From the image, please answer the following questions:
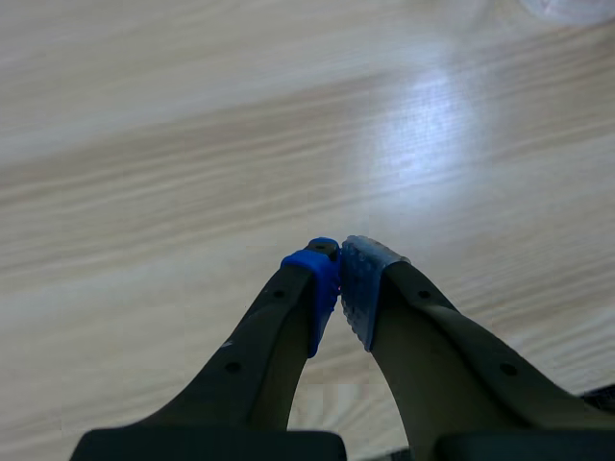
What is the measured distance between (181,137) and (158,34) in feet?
0.26

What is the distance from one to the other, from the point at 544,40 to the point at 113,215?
0.28 m

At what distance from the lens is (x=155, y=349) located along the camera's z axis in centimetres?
19.2

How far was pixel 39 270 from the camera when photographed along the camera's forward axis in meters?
0.20

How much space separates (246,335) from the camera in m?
0.07

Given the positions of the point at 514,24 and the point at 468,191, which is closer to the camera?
the point at 468,191

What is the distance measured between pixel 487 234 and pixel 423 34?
0.443ft

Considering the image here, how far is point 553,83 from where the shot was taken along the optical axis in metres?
0.22

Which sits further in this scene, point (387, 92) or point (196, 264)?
point (387, 92)

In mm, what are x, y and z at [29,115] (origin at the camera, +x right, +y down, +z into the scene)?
(-174, -76, 231)

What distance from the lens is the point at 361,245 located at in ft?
0.38

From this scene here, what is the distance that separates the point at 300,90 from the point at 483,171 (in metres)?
0.12

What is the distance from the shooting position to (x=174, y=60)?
0.24 metres

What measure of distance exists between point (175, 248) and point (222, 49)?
132 millimetres

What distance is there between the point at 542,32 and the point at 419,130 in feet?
0.35

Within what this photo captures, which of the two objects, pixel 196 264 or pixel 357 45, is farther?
pixel 357 45

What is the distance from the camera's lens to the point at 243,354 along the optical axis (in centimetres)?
7.0

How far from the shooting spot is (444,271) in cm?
19.7

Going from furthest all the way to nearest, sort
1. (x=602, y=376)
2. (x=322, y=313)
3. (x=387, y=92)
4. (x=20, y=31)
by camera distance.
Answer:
(x=20, y=31), (x=387, y=92), (x=602, y=376), (x=322, y=313)

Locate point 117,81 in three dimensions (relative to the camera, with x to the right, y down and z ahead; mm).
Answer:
(-122, -99, 236)

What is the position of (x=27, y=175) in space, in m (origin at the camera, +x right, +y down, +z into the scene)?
(-0.167, -0.037, 0.220)

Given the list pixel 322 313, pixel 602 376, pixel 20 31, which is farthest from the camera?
pixel 20 31

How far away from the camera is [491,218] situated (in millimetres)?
203
